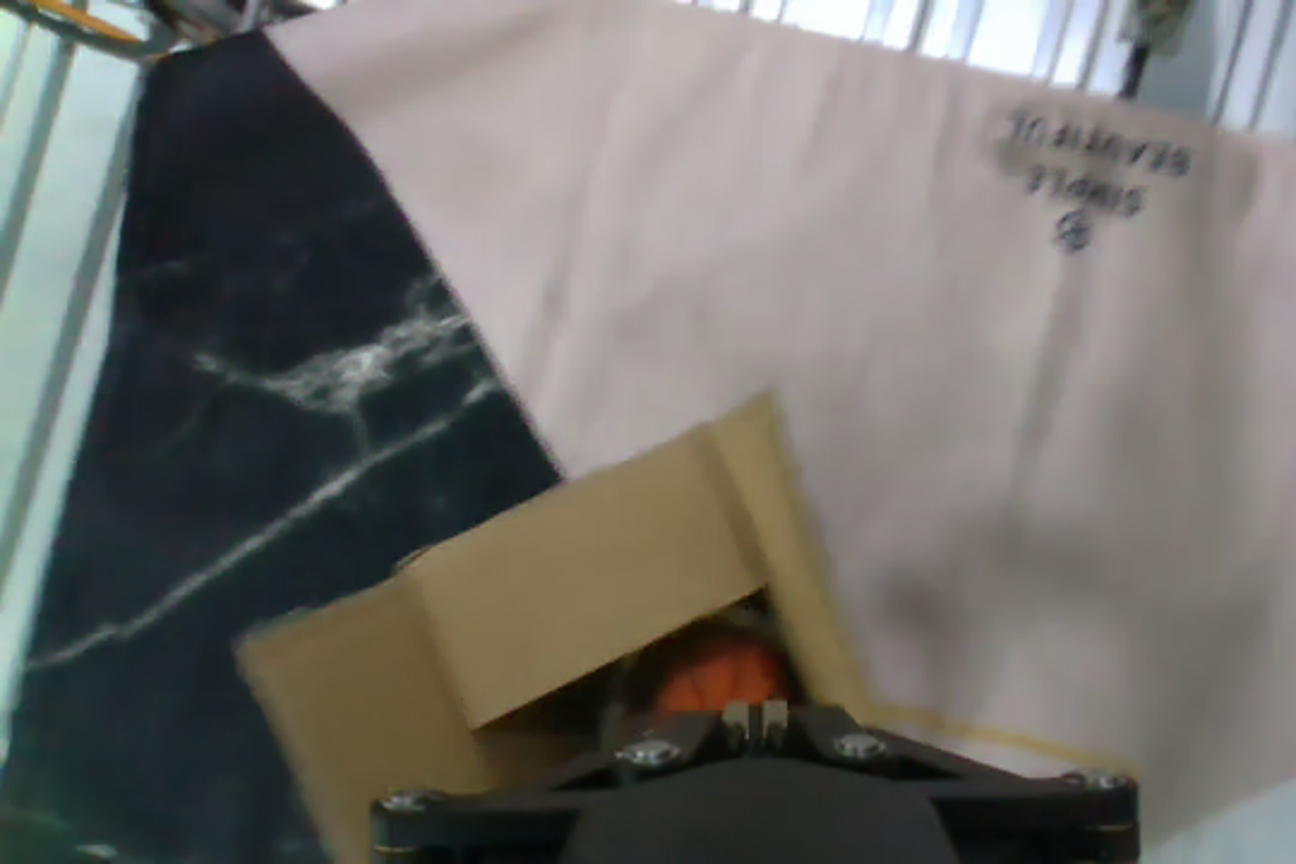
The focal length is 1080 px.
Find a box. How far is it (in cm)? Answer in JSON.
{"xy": [409, 675], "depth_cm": 33.7}
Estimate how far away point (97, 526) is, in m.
0.496
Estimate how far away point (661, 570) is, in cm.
34.0
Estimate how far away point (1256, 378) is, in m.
0.486
